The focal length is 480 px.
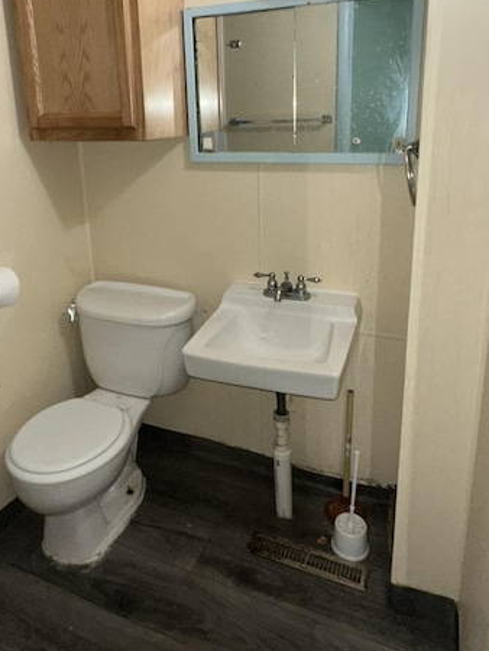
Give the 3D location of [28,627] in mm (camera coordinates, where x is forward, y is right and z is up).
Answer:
(1551, -639, -850)

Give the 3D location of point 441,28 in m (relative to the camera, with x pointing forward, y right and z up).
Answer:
(0.96, 0.43, 0.65)

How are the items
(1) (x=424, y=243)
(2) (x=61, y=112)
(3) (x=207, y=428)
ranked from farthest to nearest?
1. (3) (x=207, y=428)
2. (2) (x=61, y=112)
3. (1) (x=424, y=243)

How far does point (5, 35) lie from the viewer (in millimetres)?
1384

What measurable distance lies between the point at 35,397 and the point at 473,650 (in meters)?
1.52

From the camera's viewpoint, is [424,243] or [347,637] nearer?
[424,243]

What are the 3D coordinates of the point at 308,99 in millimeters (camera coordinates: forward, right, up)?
(1453, 207, 745)

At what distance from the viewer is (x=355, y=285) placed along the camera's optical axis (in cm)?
165

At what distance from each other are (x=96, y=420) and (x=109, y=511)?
1.14 feet

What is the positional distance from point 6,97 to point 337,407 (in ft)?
5.22

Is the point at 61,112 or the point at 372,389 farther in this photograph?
the point at 372,389

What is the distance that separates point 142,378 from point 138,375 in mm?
20

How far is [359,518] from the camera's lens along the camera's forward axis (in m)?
1.76

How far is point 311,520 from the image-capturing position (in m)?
1.89

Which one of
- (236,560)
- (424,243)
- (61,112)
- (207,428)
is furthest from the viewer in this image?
(207,428)

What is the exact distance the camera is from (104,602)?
1.62 metres

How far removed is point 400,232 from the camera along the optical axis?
1524mm

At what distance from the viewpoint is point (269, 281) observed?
5.56 ft

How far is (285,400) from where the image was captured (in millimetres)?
1782

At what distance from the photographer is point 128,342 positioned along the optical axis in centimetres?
179

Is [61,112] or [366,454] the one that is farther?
[366,454]

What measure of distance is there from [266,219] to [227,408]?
0.81 m

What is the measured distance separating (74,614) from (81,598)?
48mm
